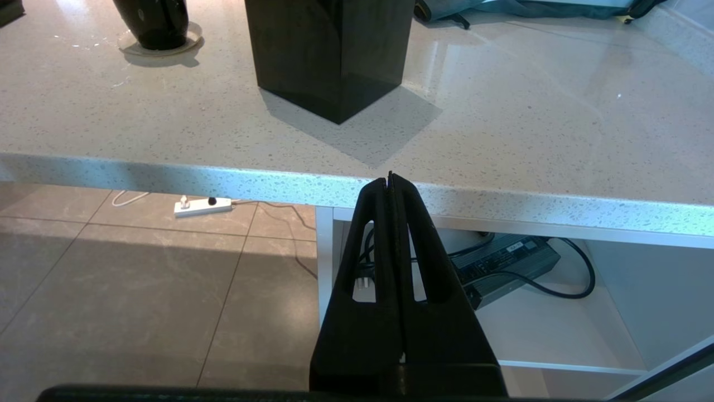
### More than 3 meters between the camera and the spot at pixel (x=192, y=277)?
nope

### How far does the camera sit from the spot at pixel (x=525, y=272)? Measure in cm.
68.3 centimeters, roughly.

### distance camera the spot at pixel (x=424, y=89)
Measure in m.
Roughly 0.464 meters from the viewpoint.

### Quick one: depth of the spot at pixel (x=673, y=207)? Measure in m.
0.348 meters, roughly.

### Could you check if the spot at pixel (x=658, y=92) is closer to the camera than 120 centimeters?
yep

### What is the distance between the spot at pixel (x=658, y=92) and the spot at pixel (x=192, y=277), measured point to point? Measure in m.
About 1.230 meters.

